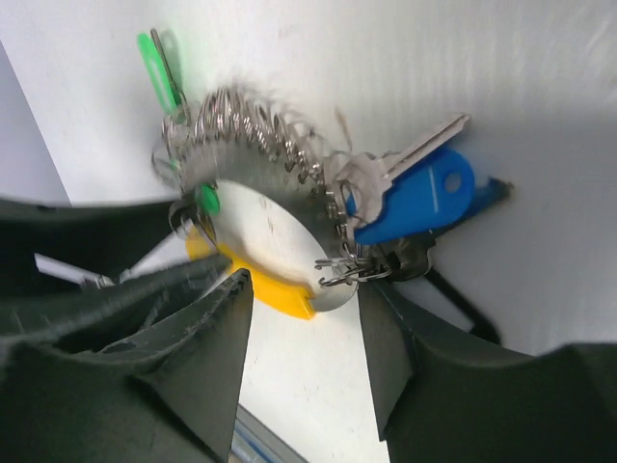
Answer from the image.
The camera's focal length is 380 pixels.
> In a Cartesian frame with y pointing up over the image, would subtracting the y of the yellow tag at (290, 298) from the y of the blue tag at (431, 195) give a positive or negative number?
Positive.
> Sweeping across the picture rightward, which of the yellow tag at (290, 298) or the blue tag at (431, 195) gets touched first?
The yellow tag.
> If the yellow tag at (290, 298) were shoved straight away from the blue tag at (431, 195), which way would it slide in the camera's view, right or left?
Left.
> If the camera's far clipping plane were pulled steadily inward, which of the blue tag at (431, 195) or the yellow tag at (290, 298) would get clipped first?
The yellow tag.
